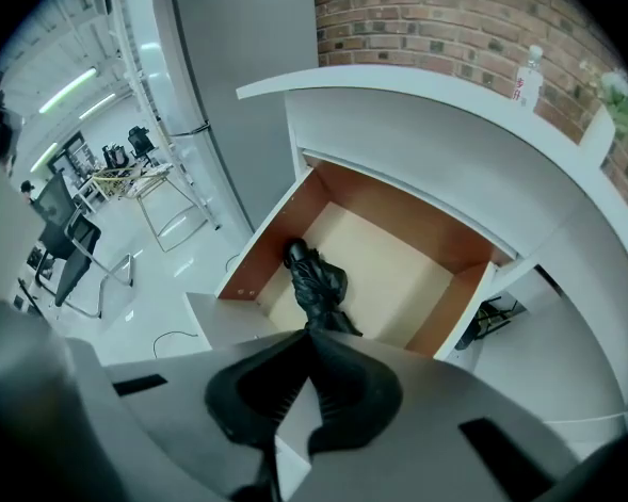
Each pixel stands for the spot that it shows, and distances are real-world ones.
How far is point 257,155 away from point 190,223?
3.230ft

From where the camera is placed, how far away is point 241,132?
40.3cm

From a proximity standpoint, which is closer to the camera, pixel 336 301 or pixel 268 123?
pixel 336 301

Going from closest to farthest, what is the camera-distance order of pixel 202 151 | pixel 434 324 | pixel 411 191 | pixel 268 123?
1. pixel 411 191
2. pixel 434 324
3. pixel 202 151
4. pixel 268 123

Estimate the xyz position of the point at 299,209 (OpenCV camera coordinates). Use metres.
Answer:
(-0.026, -0.072, 0.273)

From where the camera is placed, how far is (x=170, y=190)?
4.288ft

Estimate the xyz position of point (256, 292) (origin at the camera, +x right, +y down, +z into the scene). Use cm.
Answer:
(-11.8, 8.6, 31.6)

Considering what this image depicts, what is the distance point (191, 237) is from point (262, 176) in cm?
85.1

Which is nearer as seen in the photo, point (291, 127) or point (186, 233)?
point (291, 127)

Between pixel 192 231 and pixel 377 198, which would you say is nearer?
pixel 377 198

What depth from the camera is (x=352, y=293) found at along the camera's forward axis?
26.6cm

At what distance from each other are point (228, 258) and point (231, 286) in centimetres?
75.1

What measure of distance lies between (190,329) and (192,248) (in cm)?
54.4

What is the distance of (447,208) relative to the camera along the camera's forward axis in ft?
0.41

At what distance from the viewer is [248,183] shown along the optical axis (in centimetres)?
53.1

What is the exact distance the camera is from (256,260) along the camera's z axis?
26.8cm

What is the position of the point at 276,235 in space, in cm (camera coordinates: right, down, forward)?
(-6.4, -2.7, 26.9)

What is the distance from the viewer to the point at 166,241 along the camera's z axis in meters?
0.99

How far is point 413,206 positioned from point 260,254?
0.24m

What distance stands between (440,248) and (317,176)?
224mm

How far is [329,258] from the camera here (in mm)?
296

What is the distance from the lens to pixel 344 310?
0.862 ft

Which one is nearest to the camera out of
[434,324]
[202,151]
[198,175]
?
[434,324]
